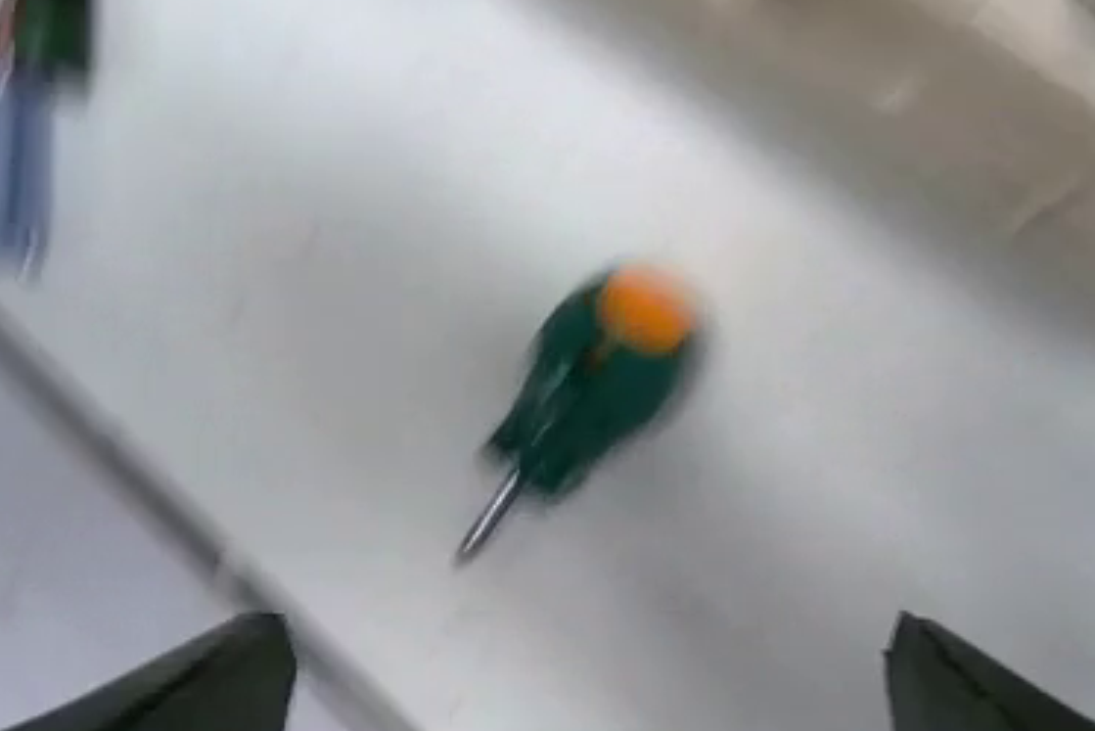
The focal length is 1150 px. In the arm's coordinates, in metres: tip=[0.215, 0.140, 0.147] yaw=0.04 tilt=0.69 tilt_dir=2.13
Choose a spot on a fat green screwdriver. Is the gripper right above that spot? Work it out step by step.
Fat green screwdriver: pixel (615, 347)
Going straight down, the gripper lands at: (835, 419)
Gap right in the picture ≈ -0.043 m
Gap up in the picture ≈ 0.018 m
Picture right, in the arm's axes = (cos(yaw), sin(yaw)) = (cos(0.04), sin(0.04)) = (0.999, 0.040)
Picture up, in the arm's axes = (-sin(yaw), cos(yaw)) = (-0.040, 0.999)
Move = gap right × picture right + gap up × picture up = -0.043 × (0.999, 0.040) + 0.018 × (-0.040, 0.999) = (-0.044, 0.016) m
New position = tip + move = (0.215, 0.140) + (-0.044, 0.016) = (0.171, 0.156) m
Distance to move = √((-0.044)² + 0.016²) = 0.047 m
Lined up (within 0.02 m)? 0.047 ≥ 0.02, so no
